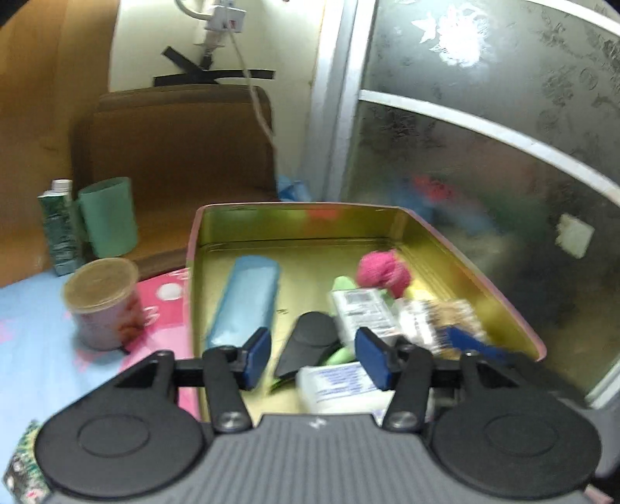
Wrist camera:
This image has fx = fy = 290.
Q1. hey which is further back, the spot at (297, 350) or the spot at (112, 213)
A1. the spot at (112, 213)

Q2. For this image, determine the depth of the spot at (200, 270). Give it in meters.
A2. around 0.307 meters

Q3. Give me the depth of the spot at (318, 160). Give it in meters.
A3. around 0.615 meters

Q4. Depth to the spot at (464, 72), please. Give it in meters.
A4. around 0.352 meters

